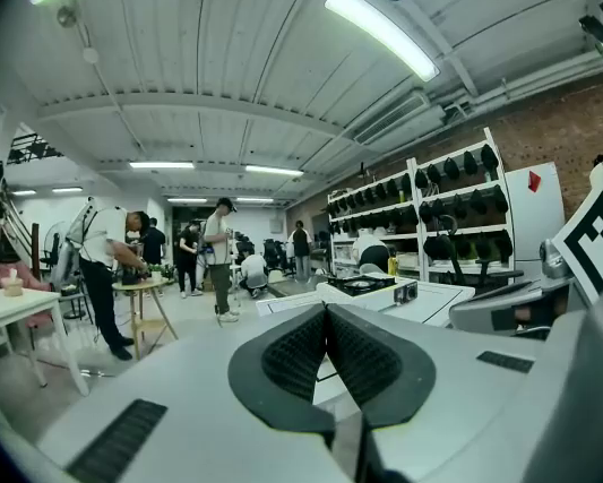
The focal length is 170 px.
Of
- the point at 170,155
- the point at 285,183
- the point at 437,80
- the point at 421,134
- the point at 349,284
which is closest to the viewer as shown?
the point at 349,284

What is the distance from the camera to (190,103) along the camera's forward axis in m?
1.546

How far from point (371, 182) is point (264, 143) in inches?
85.45

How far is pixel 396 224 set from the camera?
210.6cm

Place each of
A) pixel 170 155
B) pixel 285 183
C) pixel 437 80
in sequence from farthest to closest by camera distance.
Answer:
pixel 285 183, pixel 170 155, pixel 437 80

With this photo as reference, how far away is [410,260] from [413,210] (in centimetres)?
66.3

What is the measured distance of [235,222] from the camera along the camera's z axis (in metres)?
5.104

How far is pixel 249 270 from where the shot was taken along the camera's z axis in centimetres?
324.6

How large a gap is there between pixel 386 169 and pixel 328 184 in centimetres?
191.9

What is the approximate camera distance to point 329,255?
4367 millimetres

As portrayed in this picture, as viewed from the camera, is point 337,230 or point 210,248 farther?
point 337,230

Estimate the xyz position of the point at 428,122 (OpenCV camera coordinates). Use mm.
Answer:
(1807, -1699, 1714)

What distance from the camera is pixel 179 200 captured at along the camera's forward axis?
15.510ft

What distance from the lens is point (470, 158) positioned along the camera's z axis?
3.716ft

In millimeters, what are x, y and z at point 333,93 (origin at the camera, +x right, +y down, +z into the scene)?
(367, -1925, 1723)

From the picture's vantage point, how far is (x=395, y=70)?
4.015ft

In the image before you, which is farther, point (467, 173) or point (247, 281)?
point (247, 281)

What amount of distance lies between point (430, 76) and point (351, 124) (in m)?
1.363

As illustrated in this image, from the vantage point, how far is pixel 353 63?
1.234 metres

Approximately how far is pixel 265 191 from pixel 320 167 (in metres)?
1.986

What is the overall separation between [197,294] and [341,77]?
4656 mm

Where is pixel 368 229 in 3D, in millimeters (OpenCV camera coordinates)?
(1092, -193, 2666)
